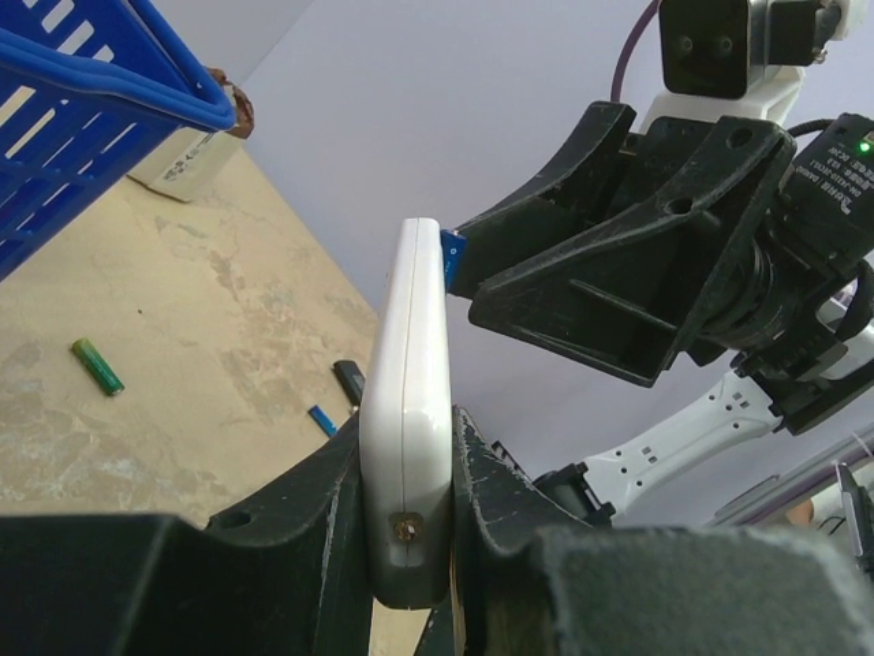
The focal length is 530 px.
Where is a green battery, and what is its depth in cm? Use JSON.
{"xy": [83, 349], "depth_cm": 34.9}
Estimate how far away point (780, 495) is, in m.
0.745
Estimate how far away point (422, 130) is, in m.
0.821
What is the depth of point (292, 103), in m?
0.868
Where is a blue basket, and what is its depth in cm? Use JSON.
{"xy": [99, 78], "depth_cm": 17.4}
